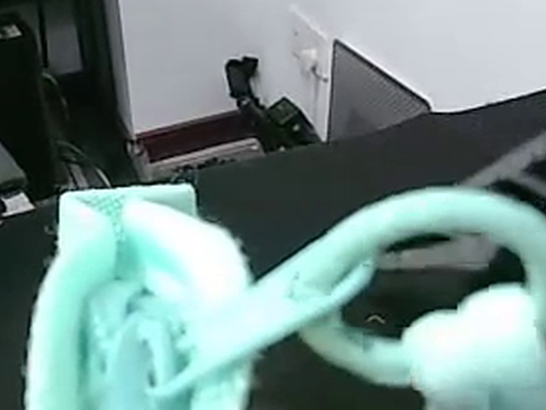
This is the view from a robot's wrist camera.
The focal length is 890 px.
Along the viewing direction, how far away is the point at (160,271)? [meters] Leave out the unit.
0.10
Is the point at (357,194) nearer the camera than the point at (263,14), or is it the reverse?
point at (357,194)
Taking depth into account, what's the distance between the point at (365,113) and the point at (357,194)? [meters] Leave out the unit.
1.15
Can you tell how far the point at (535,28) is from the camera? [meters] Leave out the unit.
1.20
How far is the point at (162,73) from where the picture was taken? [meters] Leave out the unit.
2.05
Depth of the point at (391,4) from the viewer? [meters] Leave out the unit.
1.51
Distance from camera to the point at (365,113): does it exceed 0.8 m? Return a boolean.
True
